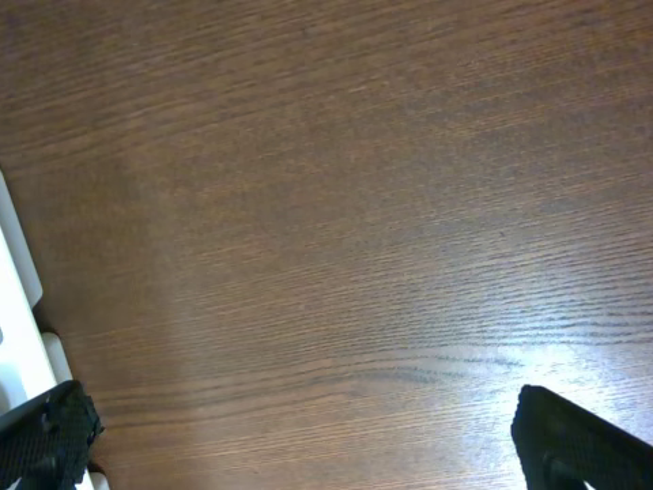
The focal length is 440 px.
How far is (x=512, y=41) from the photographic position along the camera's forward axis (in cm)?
21.4

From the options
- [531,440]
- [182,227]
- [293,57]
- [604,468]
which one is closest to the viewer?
[604,468]

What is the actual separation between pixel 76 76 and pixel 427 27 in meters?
0.178

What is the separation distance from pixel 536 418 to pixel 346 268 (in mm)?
161

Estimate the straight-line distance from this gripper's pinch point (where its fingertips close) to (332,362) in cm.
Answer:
17.0

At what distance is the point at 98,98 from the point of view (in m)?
0.222

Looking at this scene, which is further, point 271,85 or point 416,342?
point 416,342

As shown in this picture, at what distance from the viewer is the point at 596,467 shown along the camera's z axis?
0.072 m

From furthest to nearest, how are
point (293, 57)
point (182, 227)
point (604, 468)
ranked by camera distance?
point (182, 227) → point (293, 57) → point (604, 468)

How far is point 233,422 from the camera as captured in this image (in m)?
0.274

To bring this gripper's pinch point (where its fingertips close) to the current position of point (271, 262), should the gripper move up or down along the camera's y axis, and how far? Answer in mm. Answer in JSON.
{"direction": "up", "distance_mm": 25}

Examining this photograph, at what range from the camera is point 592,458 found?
73 millimetres

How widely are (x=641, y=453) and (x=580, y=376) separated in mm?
222

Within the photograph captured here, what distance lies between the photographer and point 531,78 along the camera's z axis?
0.218 meters

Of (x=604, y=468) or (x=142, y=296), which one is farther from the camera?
(x=142, y=296)

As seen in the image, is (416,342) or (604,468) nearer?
(604,468)

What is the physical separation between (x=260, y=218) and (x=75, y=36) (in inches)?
5.17

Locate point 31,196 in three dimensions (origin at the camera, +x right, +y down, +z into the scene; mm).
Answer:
(-166, -27, 237)

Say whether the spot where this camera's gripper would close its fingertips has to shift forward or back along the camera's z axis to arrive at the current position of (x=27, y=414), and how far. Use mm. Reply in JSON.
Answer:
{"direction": "back", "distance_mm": 23}

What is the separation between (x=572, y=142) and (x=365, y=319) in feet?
0.459

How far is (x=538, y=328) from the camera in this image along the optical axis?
0.253 m

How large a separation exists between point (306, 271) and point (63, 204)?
0.142m

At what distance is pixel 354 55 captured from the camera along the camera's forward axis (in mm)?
216

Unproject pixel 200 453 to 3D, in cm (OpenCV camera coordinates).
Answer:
(-8.2, 13.6, 28.1)

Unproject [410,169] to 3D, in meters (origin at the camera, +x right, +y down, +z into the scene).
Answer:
(0.043, -0.039, 0.230)

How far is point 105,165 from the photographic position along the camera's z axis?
9.13 inches

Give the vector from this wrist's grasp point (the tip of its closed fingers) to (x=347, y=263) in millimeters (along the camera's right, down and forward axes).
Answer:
(17, -24, 150)
